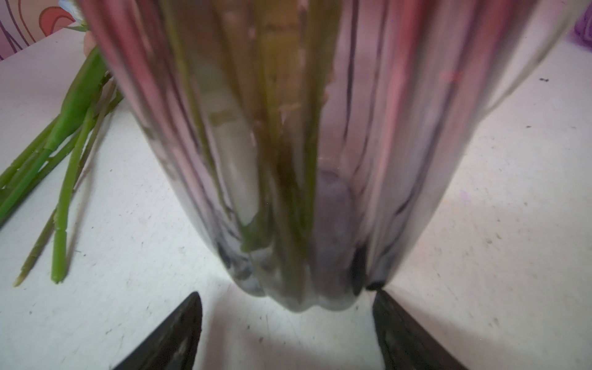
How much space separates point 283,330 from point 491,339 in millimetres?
88

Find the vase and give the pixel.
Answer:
(304, 144)

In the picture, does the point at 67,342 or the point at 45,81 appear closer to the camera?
the point at 67,342

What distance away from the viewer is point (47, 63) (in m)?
0.327

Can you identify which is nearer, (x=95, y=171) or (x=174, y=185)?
(x=174, y=185)

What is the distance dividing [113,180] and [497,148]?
0.909ft

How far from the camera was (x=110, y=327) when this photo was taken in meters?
0.107

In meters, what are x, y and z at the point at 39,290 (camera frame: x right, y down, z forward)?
(-0.146, 0.059, 0.123)

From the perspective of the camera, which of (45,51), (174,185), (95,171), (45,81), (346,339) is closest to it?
(346,339)

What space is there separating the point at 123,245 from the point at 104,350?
0.171 feet

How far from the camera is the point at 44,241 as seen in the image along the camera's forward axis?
14.1 cm

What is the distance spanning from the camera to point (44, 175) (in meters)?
0.177

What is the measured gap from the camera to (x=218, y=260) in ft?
0.389

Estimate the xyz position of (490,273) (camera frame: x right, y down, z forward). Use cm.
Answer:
(9.9, 4.0, 9.9)

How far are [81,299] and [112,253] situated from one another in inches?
0.98

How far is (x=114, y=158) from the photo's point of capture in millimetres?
179

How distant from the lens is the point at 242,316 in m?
0.102

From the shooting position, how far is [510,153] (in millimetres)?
132
